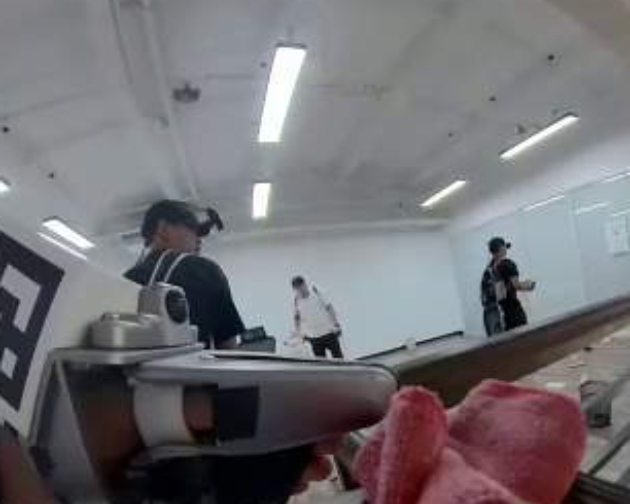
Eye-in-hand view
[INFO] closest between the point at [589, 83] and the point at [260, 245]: The point at [589, 83].
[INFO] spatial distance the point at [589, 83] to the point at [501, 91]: 1.17 m.
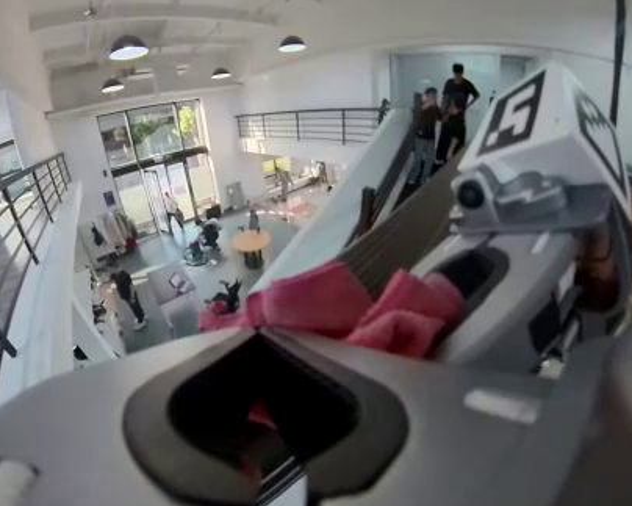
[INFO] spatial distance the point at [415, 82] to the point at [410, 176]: 2.84 m.
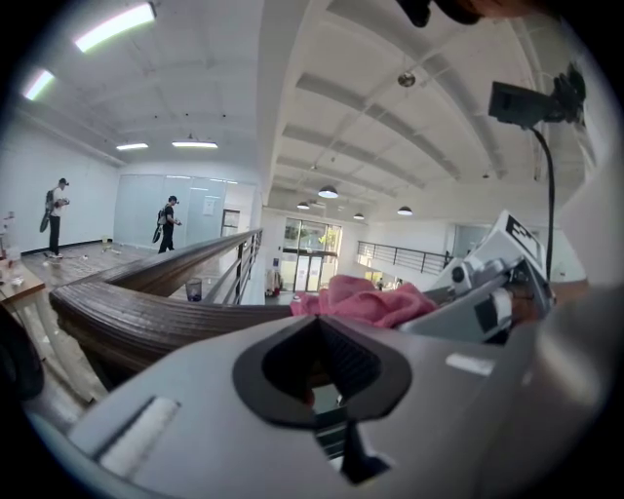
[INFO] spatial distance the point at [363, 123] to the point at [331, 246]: 6.49 m.
